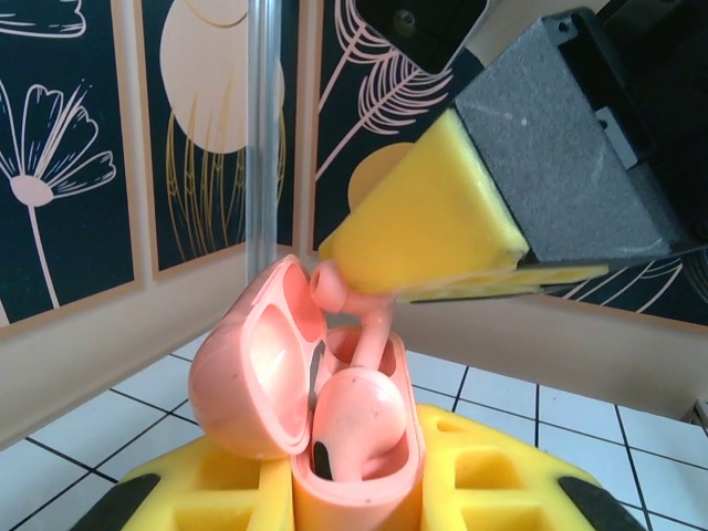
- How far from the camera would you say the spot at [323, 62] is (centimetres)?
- 70.9 cm.
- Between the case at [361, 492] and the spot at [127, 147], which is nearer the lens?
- The case at [361, 492].
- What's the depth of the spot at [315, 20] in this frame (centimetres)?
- 69.4 cm.
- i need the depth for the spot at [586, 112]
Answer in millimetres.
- 91 mm.
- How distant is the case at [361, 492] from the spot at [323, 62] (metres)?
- 0.745 m.
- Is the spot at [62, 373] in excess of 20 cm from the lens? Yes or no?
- Yes.
